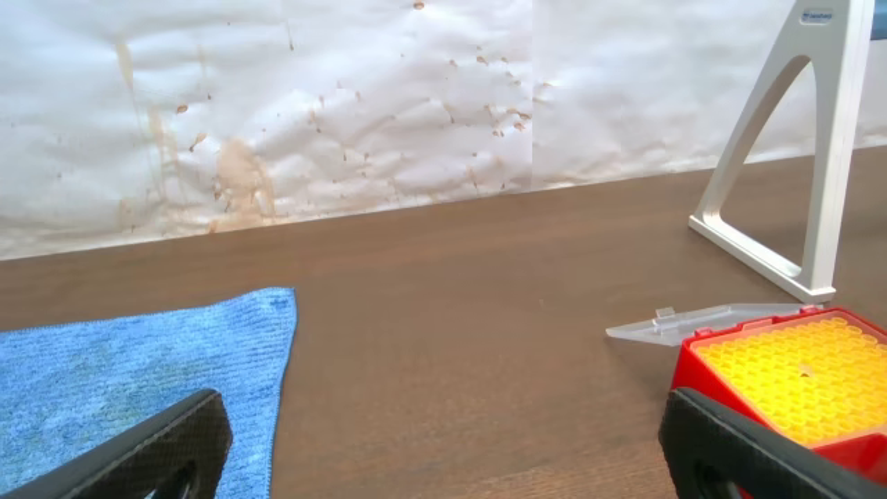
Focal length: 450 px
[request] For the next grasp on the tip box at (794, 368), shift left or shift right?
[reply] right
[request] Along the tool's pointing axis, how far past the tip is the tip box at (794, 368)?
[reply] about 14.3 cm
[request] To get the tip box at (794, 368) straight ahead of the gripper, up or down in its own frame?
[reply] down
